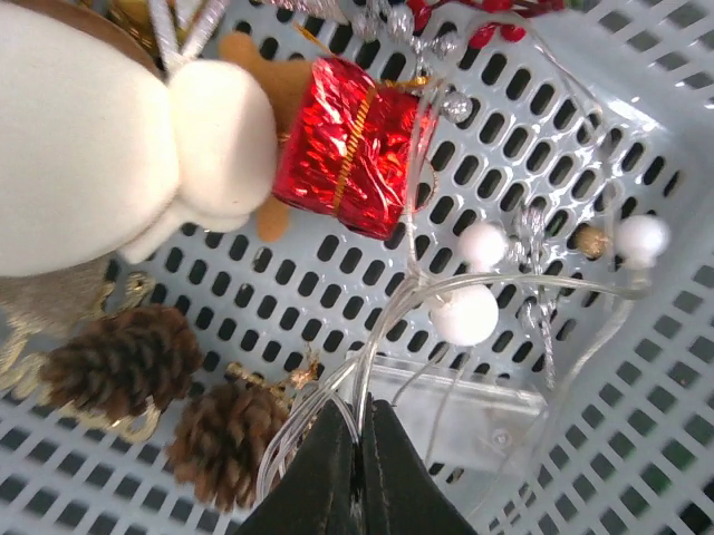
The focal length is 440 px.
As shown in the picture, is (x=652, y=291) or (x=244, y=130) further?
(x=652, y=291)

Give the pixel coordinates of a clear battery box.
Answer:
(469,412)

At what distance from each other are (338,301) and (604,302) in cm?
9.9

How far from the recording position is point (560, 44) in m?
0.14

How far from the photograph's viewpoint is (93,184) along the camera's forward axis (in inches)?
5.04

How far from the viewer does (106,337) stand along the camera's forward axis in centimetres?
13.7

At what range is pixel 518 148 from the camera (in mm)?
149

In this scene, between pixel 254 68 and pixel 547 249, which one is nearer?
pixel 254 68

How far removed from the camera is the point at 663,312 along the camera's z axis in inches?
5.89

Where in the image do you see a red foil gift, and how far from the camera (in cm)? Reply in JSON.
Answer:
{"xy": [351, 145], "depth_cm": 10.7}

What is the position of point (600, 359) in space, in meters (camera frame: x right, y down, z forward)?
(0.091, 0.033, 0.164)

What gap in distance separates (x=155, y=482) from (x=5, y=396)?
0.06 m

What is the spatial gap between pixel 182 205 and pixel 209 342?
56 mm

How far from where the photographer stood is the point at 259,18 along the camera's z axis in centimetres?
13.7

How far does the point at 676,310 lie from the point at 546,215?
5.3 centimetres

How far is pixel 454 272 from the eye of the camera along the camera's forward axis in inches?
6.33

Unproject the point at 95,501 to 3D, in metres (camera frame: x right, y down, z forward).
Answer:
(-0.090, 0.078, 0.148)

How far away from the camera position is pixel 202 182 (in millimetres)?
136
